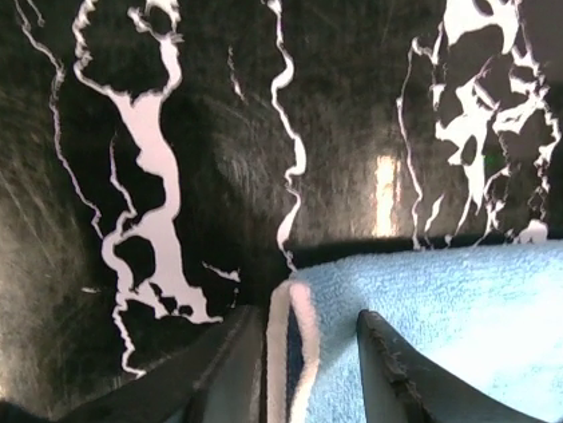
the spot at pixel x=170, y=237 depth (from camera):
5.5 in
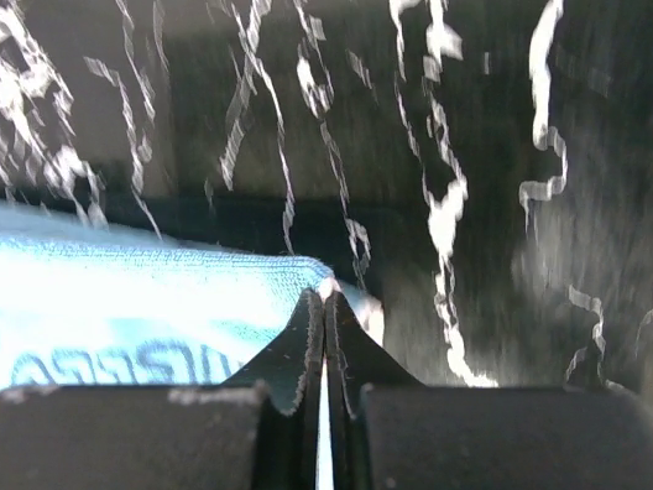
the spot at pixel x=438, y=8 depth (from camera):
7.2 in
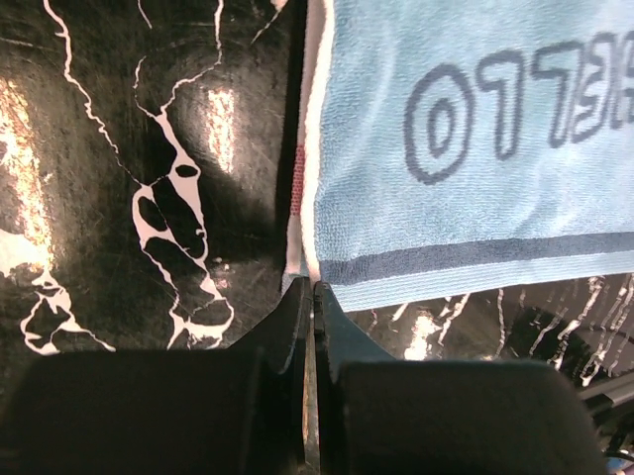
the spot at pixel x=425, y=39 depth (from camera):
5.8 in
